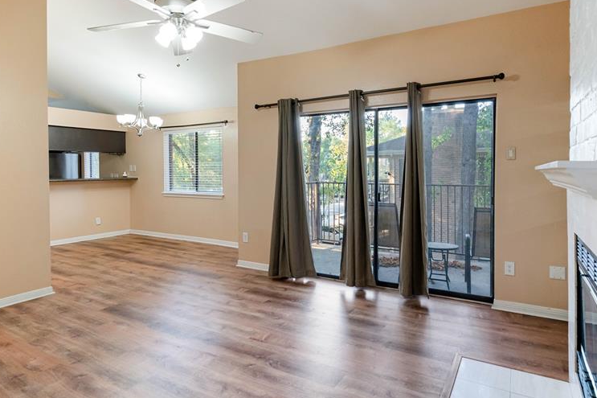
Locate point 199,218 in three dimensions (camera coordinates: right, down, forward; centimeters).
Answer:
(-176, 32, 642)

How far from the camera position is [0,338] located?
9.12ft

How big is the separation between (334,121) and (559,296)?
2.71m

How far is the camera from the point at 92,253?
18.4ft

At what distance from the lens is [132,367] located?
240cm

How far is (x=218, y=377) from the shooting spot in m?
2.28

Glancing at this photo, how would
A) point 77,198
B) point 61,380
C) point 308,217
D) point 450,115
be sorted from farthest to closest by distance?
point 77,198, point 308,217, point 450,115, point 61,380

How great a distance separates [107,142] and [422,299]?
6.28m

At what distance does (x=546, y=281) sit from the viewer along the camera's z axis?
10.3 feet

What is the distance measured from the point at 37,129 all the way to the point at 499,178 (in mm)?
4447

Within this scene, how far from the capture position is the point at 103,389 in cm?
215

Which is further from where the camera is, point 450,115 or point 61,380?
point 450,115

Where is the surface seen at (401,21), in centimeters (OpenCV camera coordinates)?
(100, -173, 337)

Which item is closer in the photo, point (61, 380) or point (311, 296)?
point (61, 380)

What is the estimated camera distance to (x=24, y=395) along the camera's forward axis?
2.09m

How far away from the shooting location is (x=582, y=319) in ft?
6.07

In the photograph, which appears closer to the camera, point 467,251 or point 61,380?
point 61,380

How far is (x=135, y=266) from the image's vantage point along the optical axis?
4890 millimetres

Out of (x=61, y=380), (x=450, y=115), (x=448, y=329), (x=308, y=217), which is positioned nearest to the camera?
(x=61, y=380)

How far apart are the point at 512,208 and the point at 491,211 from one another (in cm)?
20

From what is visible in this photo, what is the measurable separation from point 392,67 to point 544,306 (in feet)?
8.47

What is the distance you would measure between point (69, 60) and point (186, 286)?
4.14 meters

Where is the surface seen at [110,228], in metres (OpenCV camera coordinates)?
(-3.67, 0.56, 7.04)
